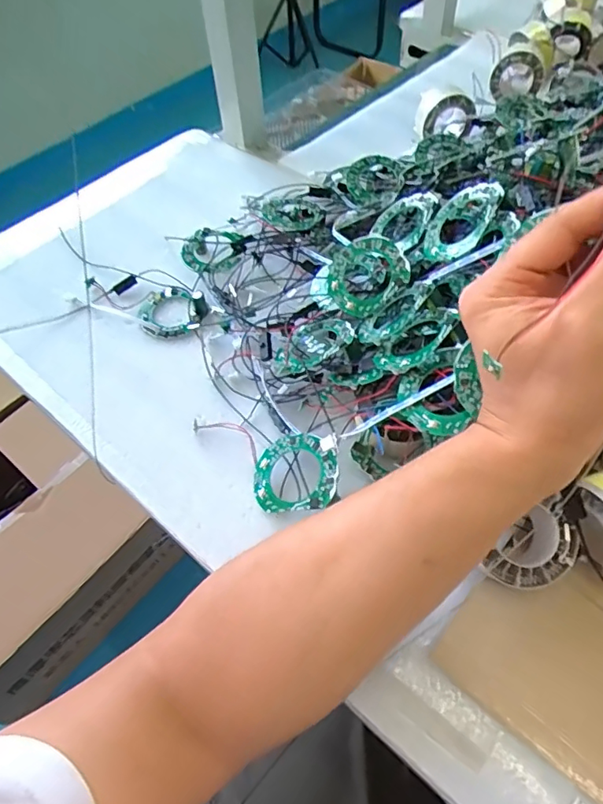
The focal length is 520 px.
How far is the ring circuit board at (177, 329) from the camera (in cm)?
49.5
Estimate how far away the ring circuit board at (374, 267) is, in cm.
42.9
